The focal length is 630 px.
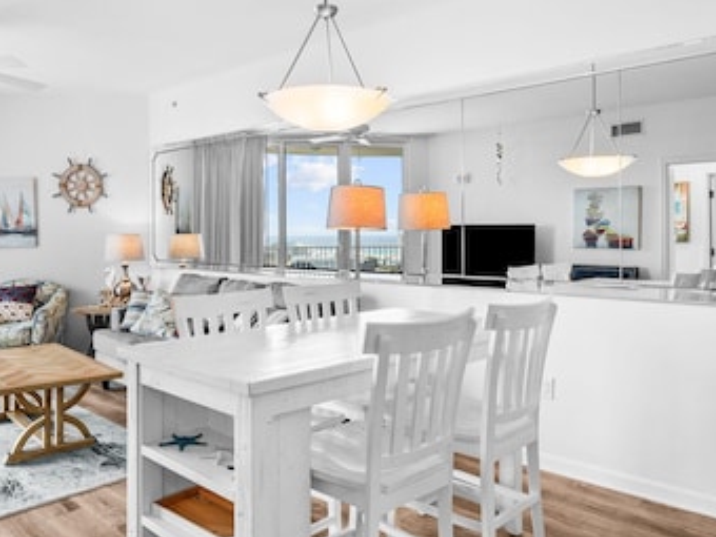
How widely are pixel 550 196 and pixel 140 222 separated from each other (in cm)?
449

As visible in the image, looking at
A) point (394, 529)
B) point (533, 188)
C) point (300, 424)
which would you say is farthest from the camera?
point (533, 188)

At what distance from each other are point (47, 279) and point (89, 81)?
80.4 inches

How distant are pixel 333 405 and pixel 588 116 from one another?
1915 mm

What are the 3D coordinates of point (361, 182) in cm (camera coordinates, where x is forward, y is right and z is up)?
(427, 1, 59)

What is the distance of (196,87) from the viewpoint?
5.63 metres

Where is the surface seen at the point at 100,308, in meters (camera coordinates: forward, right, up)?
(5.53, -2.31, -0.35)

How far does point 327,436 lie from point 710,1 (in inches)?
97.3

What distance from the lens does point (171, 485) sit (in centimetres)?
216

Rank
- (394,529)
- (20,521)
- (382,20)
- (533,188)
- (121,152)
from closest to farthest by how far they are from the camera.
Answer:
(394,529) < (20,521) < (533,188) < (382,20) < (121,152)

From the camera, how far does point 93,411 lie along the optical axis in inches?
172

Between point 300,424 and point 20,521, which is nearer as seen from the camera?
point 300,424

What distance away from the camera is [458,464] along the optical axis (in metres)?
3.44

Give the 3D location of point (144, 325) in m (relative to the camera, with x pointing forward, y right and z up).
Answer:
(5.00, -1.72, -0.45)

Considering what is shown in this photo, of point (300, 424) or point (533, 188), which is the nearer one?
point (300, 424)

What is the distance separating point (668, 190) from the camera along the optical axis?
2.96m

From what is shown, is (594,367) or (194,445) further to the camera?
(594,367)

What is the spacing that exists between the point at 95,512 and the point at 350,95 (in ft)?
7.06

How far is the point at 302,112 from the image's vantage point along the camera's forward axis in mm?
2387

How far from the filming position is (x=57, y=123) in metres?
6.23

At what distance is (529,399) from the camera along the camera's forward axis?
239 centimetres

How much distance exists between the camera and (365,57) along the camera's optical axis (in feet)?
13.7

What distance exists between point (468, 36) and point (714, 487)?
257cm
